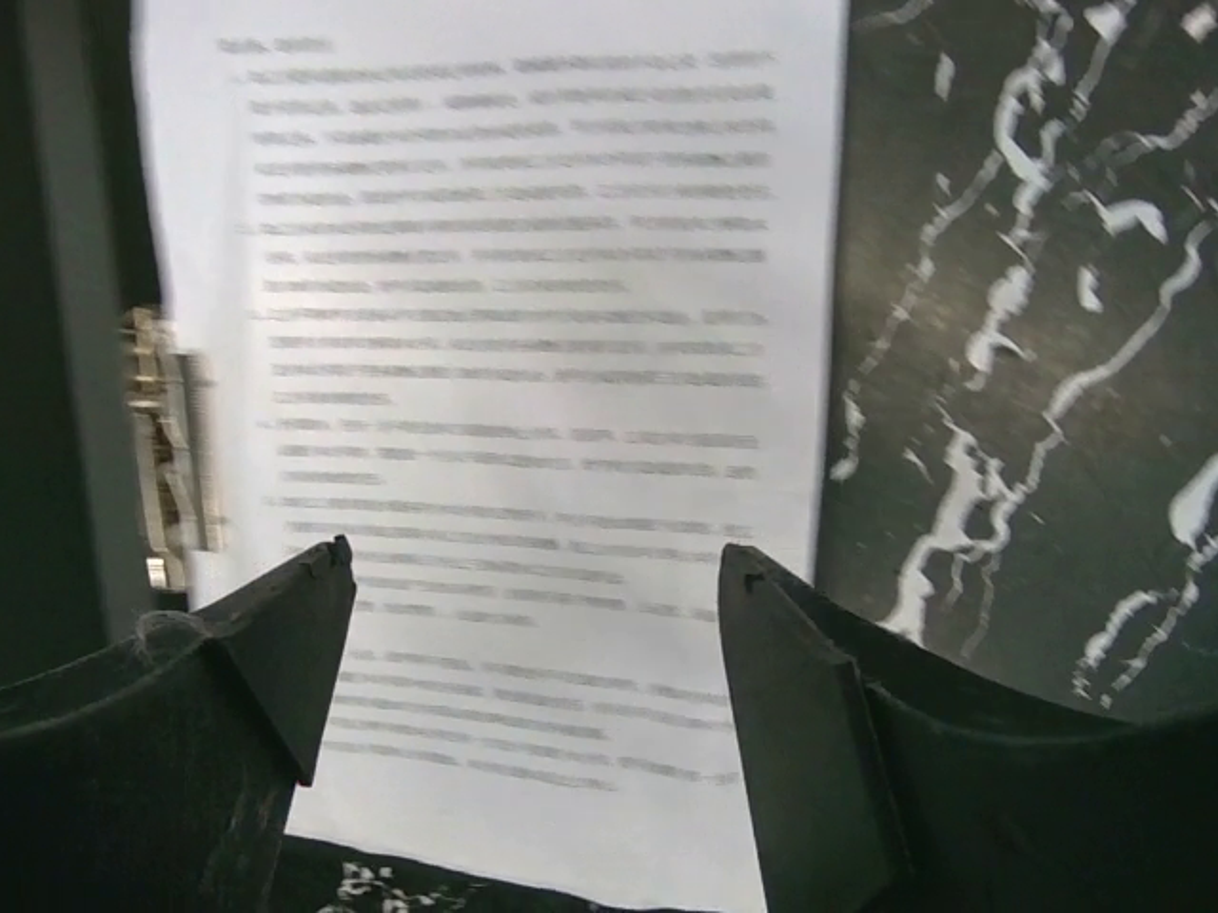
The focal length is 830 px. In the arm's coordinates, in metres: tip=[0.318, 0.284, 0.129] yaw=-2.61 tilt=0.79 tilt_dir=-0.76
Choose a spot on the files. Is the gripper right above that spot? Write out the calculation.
Files: pixel (526, 324)
Going straight down, the gripper lands at: (636, 482)
Error right in the picture ≈ -0.034 m
Error up in the picture ≈ 0.048 m
Picture right, in the arm's axes = (cos(yaw), sin(yaw)) = (cos(-2.61), sin(-2.61)) = (-0.862, -0.507)
Picture up, in the arm's axes = (-sin(yaw), cos(yaw)) = (0.507, -0.862)
Move = error right · picture right + error up · picture up = -0.034 · (-0.862, -0.507) + 0.048 · (0.507, -0.862) = (0.054, -0.024) m
New position = tip + move = (0.318, 0.284) + (0.054, -0.024) = (0.372, 0.260) m
Distance to move = √(0.054² + (-0.024)²) = 0.059 m
Lined up (within 0.02 m)? 0.059 ≥ 0.02, so no
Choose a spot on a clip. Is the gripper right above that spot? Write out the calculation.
Clip: pixel (170, 459)
Going straight down, the gripper lands at: (636, 482)
Error right in the picture ≈ -0.167 m
Error up in the picture ≈ 0.004 m
Picture right, in the arm's axes = (cos(yaw), sin(yaw)) = (cos(-2.61), sin(-2.61)) = (-0.862, -0.507)
Picture up, in the arm's axes = (-sin(yaw), cos(yaw)) = (0.507, -0.862)
Move = error right · picture right + error up · picture up = -0.167 · (-0.862, -0.507) + 0.004 · (0.507, -0.862) = (0.146, 0.081) m
New position = tip + move = (0.318, 0.284) + (0.146, 0.081) = (0.464, 0.365) m
Distance to move = √(0.146² + 0.081²) = 0.167 m
Lined up (within 0.02 m)? 0.167 ≥ 0.02, so no
